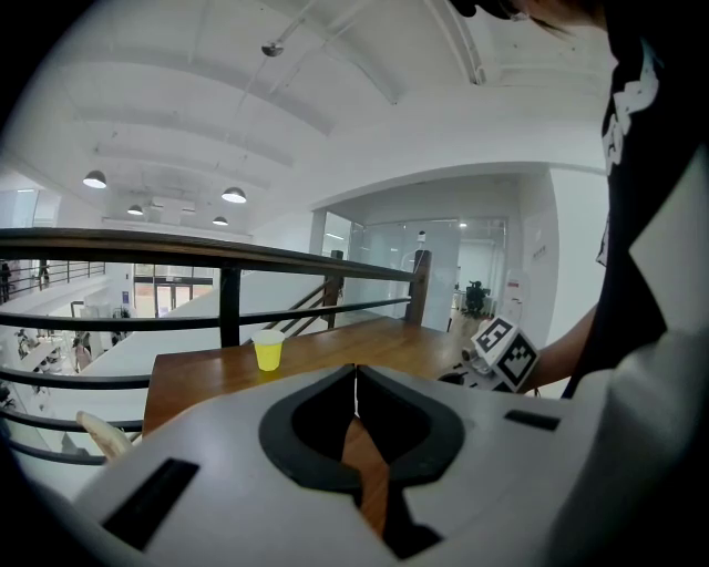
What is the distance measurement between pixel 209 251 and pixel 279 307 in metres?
1.83

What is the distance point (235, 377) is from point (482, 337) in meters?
0.47

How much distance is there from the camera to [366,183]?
213.6cm

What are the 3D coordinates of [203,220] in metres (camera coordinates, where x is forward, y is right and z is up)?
(4.321, -4.988, 2.065)

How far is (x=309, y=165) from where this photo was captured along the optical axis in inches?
122.97

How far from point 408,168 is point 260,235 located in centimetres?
525.3

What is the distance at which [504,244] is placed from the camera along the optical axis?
2.48m

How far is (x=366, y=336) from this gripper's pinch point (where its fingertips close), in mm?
557

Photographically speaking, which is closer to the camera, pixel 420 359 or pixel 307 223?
pixel 420 359

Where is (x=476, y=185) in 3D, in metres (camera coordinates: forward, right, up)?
(2.006, 1.899, 1.488)

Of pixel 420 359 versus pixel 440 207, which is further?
pixel 440 207

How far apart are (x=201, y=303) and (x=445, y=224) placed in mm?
4260

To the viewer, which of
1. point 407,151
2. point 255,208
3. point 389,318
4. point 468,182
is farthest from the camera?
point 255,208

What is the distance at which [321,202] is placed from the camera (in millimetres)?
2905

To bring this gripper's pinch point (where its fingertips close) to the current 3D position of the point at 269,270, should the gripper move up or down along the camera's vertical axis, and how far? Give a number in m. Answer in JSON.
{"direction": "up", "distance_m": 0.092}

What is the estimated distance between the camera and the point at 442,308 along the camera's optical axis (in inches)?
128.04

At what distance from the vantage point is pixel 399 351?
52.5 centimetres

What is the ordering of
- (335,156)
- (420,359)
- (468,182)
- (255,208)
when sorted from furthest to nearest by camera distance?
(255,208)
(335,156)
(468,182)
(420,359)

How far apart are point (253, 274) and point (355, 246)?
3190mm

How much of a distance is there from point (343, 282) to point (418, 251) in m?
3.13

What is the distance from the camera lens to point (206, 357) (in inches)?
12.49

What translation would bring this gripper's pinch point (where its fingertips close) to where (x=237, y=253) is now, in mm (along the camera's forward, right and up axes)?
(316, -339, 139)

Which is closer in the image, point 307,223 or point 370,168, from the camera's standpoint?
point 370,168

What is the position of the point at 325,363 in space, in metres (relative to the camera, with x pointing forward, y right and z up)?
(0.408, -0.071, -0.211)

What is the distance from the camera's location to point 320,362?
16.07 inches

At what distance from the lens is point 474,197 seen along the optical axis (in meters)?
2.27

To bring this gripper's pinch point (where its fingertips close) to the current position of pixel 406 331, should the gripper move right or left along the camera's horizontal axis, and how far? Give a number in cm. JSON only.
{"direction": "right", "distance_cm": 24.1}
